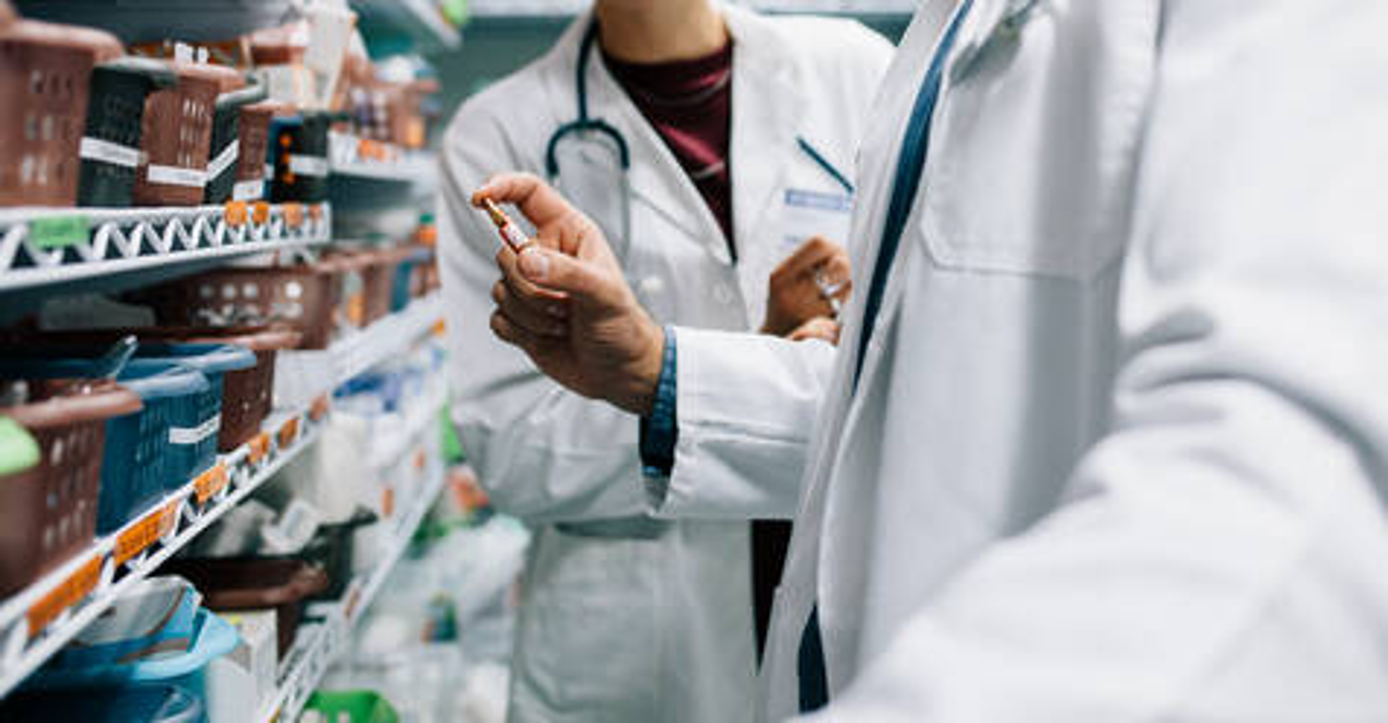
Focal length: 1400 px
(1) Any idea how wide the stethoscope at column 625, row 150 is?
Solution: about 0.212 m
